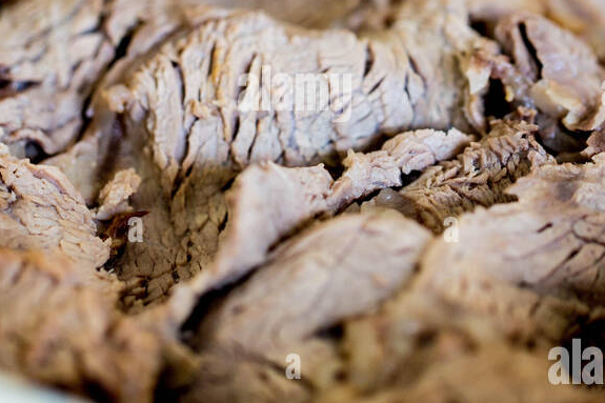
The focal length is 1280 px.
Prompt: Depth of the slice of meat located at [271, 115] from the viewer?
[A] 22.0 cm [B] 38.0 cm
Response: A

